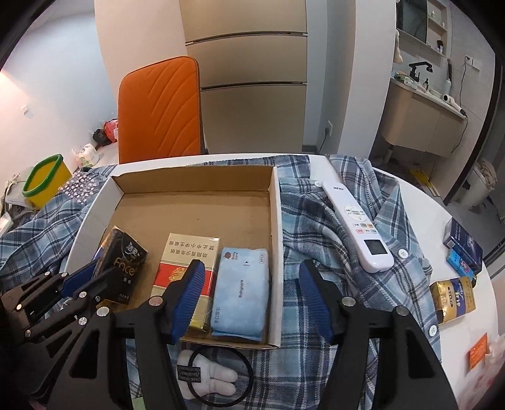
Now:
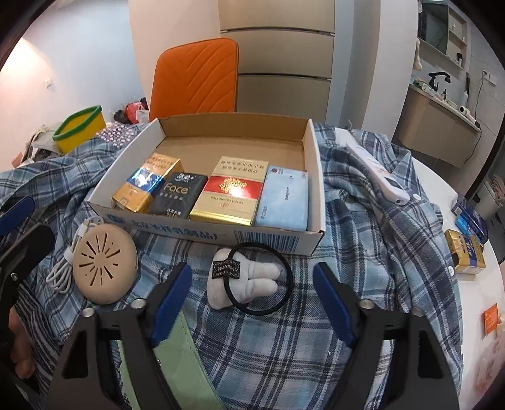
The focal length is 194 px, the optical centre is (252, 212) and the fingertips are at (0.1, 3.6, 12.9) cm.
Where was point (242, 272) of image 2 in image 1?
[203, 375]
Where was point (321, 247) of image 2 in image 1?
[285, 335]
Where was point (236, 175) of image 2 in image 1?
[185, 263]
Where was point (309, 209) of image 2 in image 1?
[268, 303]
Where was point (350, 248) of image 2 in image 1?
[316, 335]
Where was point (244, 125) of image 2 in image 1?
[199, 179]
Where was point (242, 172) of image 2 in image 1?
[191, 257]
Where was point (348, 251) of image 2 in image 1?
[315, 336]
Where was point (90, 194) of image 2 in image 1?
[63, 267]
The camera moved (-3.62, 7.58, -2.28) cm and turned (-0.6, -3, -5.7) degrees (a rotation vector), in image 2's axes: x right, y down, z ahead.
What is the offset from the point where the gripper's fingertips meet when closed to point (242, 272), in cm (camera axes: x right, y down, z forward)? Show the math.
Same point in image 1: (203, 375)
Lens distortion: too large to triangulate
Depth ≈ 12.8 cm
Right of the camera = (x - centre x) * depth / focal length = (242 - 252) * 12.8 / 194 = -0.7 cm
Down from the camera = (y - centre y) * depth / focal length = (272 - 212) * 12.8 / 194 = 4.0 cm
From the fingertips = (right, down, depth) - fingertips = (-0.7, 4.0, 12.8) - (0.1, 3.6, 12.9) = (-0.8, 0.4, -0.1) cm
Would closing now pinch that exact spot? yes
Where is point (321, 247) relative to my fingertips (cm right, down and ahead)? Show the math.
Same point in image 1: (285, 335)
Lens distortion: too large to triangulate
Depth ≈ 16.4 cm
Right of the camera ≈ 6.1 cm
Down from the camera ≈ 3.1 cm
From the fingertips = (right, down, depth) - fingertips = (6.1, 3.1, 16.4) - (0.1, 3.6, 12.9) = (6.0, -0.5, 3.5) cm
Would closing now pinch that exact spot? no
